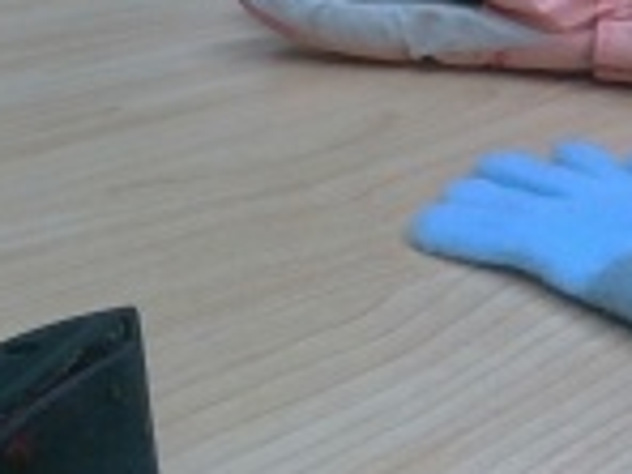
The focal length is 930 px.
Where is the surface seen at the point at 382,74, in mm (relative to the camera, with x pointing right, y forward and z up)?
(26, 363, 62)

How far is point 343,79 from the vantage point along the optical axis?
0.361m

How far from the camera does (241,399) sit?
203mm

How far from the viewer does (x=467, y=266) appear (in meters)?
0.241

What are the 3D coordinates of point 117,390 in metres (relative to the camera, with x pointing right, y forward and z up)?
(-0.017, 0.088, -0.014)

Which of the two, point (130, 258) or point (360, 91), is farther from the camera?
point (360, 91)

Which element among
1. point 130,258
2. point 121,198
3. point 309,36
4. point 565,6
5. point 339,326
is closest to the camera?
point 339,326

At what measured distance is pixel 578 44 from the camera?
0.334 m

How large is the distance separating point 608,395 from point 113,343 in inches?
5.25

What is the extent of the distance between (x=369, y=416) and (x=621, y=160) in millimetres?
144

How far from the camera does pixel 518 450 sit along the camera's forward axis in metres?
0.181

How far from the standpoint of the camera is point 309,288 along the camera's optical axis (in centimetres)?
23.8

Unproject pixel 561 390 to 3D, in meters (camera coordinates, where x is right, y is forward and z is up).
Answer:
(0.053, 0.195, -0.033)

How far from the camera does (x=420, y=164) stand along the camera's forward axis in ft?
0.965

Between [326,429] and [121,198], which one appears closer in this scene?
[326,429]

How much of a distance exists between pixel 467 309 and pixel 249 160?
0.347ft

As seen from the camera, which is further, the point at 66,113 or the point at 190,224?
the point at 66,113

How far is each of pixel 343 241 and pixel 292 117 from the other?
87mm

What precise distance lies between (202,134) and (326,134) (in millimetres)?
40

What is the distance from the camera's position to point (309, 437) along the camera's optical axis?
19.0 centimetres

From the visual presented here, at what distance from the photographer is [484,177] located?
270mm

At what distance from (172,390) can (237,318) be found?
0.092 feet

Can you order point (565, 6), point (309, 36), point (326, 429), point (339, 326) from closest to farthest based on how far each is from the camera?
point (326, 429)
point (339, 326)
point (565, 6)
point (309, 36)
